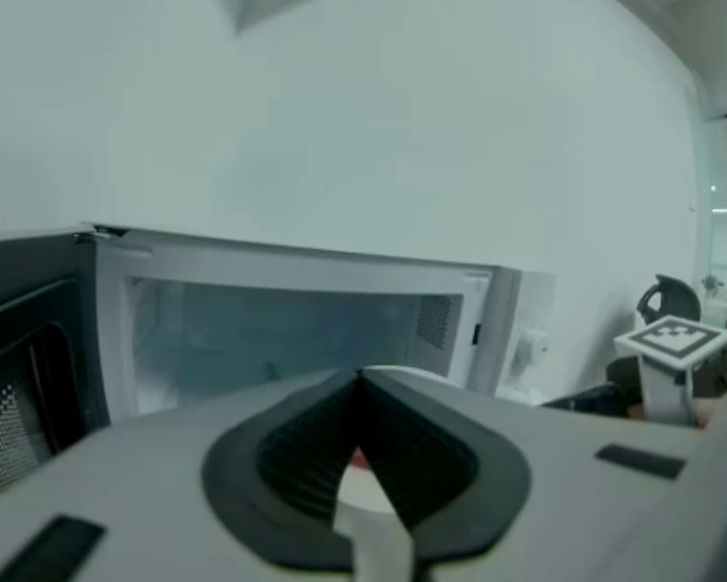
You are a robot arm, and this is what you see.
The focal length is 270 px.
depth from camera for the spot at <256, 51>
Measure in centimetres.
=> Close to 53.3 cm.
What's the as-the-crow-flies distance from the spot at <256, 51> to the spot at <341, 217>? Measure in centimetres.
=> Around 54.3 cm, point to point.
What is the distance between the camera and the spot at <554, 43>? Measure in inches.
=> It's about 25.1 in away.
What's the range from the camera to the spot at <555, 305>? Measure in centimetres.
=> The spot at <555, 305> sits about 77.2 cm away.
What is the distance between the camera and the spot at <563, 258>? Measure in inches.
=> Somewhere near 29.6 in.
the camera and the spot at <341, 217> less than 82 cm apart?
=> Yes.
